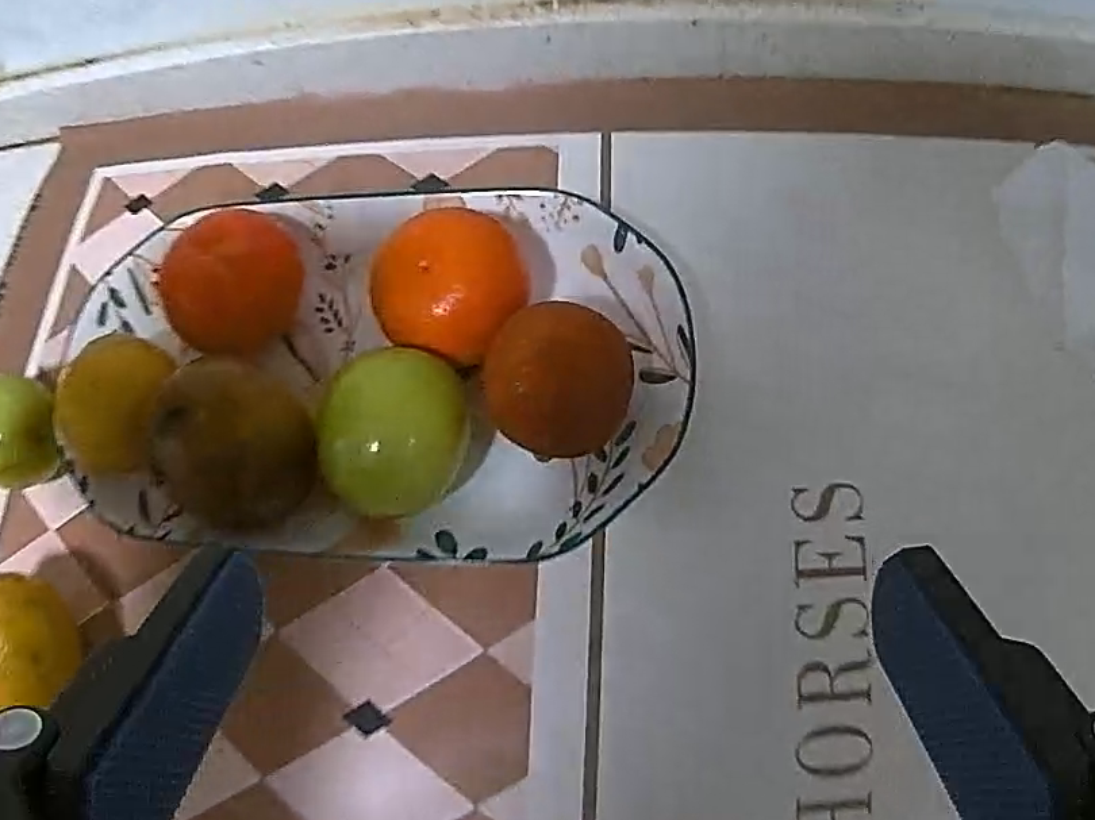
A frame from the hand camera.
(1) gripper aperture needed for the green apple seen at (392, 411)?
Solution: About 0.051 meters.
